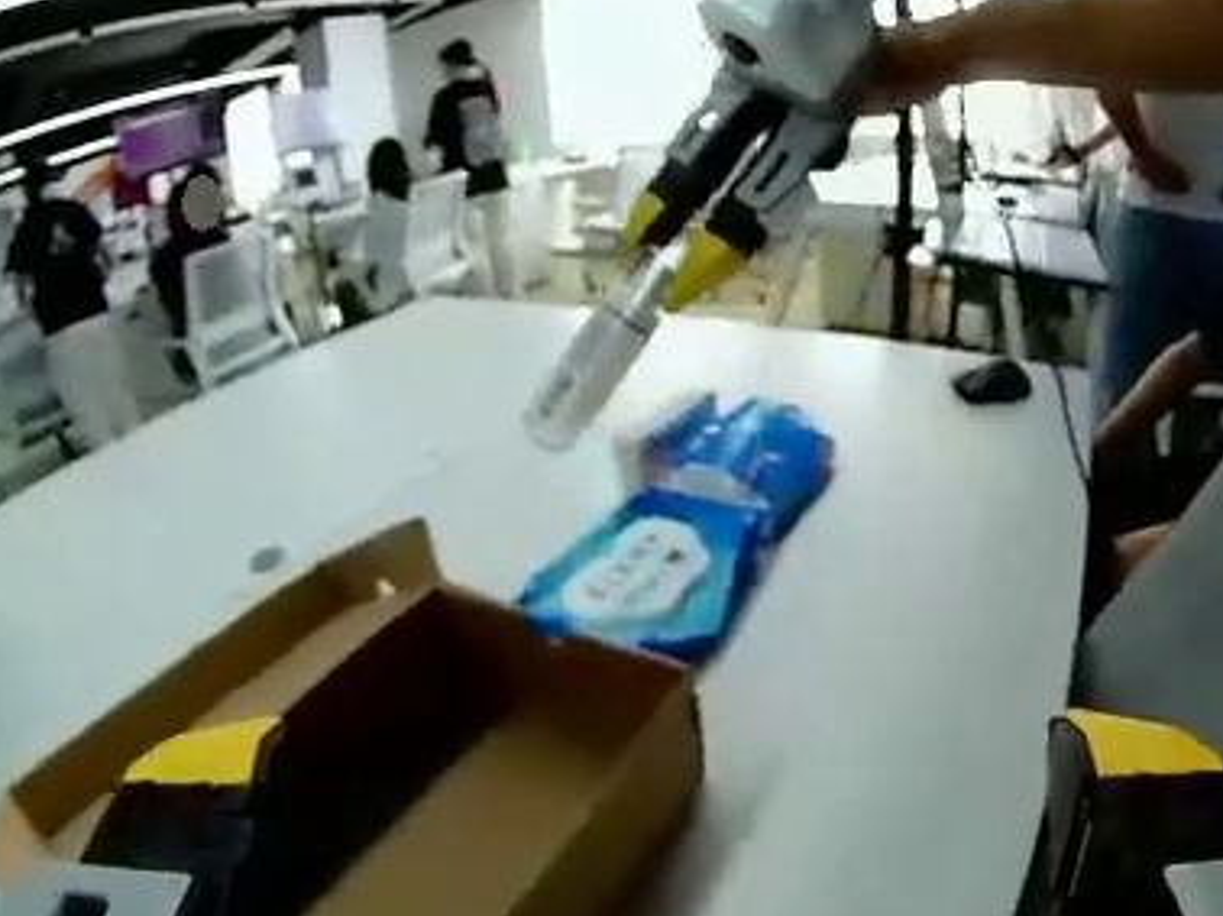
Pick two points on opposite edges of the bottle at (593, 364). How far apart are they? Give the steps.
Actual span ≈ 12.7 cm
Edge pixels: (540, 445), (675, 243)
Span in the image = √((675 − 540)² + (445 − 243)²) = 243 px
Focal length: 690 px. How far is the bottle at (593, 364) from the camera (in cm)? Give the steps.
Distance from the camera = focal length × actual span ÷ span in the image = 690 × 12.7 ÷ 243 = 36.1 cm
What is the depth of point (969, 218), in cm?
111.1
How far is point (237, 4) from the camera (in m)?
3.936
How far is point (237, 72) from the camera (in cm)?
516.1
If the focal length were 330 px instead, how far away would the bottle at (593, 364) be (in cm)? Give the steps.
Distance from the camera = focal length × actual span ÷ span in the image = 330 × 12.7 ÷ 243 = 17.2 cm
